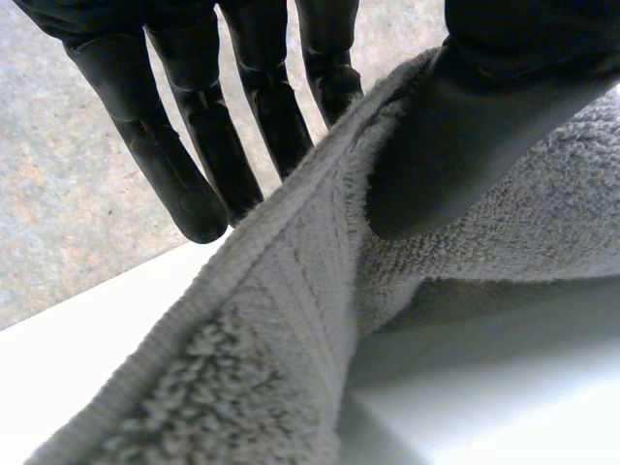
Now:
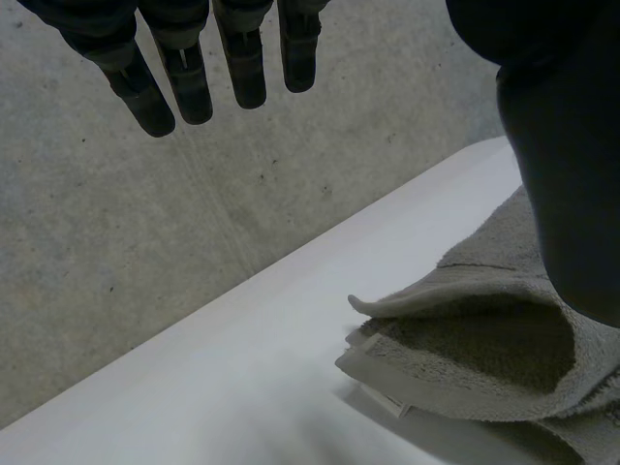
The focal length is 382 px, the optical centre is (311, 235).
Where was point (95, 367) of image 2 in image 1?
[91, 284]
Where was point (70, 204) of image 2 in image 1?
[73, 125]
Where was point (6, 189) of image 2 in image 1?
[10, 102]
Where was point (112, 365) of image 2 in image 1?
[108, 283]
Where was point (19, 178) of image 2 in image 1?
[24, 93]
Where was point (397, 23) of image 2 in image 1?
out of view
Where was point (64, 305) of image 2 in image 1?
[64, 223]
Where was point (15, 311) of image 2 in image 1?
[18, 223]
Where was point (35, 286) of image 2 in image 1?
[37, 201]
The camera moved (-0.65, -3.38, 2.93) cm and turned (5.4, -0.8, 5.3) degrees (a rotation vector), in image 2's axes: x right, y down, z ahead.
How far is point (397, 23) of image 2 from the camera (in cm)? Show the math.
In image 1: out of view, so can't triangulate
Depth ≈ 85.2 cm
